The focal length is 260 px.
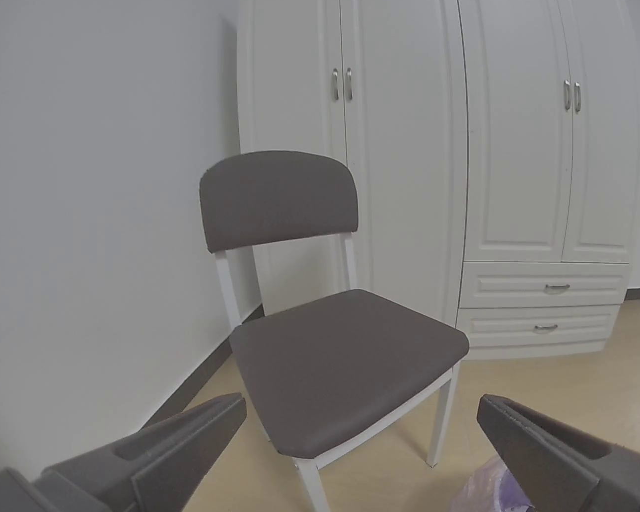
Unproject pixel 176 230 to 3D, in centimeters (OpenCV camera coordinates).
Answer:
(-53.2, -9.7, 90.4)

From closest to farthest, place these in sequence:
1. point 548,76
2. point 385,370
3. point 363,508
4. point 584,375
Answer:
point 385,370, point 363,508, point 548,76, point 584,375

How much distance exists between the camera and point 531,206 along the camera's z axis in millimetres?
694

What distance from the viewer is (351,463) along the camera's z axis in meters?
0.586

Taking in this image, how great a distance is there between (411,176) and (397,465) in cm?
88.3

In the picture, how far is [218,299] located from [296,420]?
929 millimetres

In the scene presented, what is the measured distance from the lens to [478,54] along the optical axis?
610 millimetres

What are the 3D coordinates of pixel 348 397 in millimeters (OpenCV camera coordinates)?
(36, 196, 326)

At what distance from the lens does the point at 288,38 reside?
761mm

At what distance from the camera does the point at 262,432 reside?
72.9 cm

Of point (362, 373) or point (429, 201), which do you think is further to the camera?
point (429, 201)

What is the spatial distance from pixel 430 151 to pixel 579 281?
2.539 ft

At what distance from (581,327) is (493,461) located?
0.881 metres

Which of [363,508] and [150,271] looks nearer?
[363,508]

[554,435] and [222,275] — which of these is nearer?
[554,435]

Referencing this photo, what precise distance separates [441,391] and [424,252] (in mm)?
500

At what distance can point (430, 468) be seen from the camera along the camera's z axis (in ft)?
1.710

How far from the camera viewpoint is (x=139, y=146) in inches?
28.42

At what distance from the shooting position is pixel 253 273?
138.5 cm

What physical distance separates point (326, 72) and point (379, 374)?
0.896 m

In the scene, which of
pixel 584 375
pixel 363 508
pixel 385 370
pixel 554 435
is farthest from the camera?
pixel 584 375

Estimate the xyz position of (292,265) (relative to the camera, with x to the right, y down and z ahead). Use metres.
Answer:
(-0.105, 0.037, 0.990)

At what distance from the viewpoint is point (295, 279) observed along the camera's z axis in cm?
100.6
